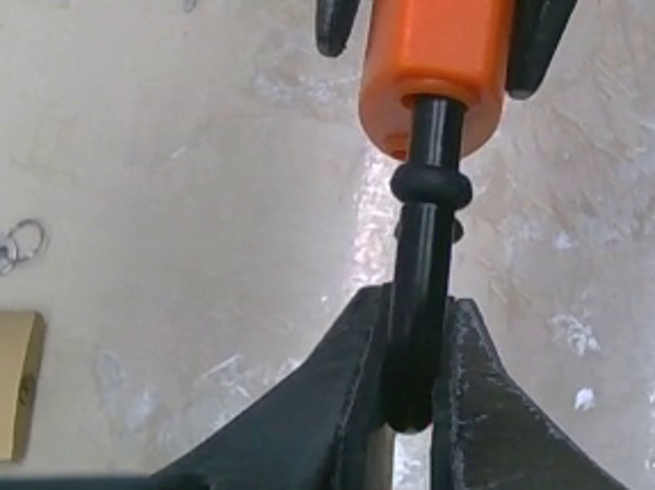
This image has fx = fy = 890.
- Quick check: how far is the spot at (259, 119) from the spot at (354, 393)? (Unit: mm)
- 384mm
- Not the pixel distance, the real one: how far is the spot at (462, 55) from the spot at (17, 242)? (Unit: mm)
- 394mm
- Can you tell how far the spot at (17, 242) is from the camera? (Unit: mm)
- 466mm
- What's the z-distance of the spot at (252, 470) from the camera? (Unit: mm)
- 80mm
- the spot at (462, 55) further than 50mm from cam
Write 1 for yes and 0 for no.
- 1
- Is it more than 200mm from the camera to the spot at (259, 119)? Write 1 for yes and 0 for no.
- 1
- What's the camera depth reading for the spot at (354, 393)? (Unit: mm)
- 100mm
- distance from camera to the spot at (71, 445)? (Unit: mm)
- 430mm
